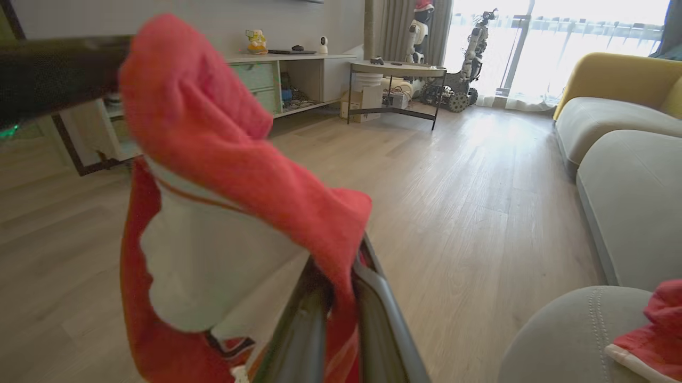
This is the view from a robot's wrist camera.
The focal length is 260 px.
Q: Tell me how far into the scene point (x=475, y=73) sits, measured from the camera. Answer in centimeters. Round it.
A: Approximately 291cm
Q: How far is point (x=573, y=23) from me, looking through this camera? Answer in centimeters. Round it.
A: Approximately 268cm
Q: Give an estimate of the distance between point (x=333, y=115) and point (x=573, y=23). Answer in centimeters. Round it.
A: Approximately 273cm
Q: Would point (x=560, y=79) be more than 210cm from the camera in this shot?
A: Yes
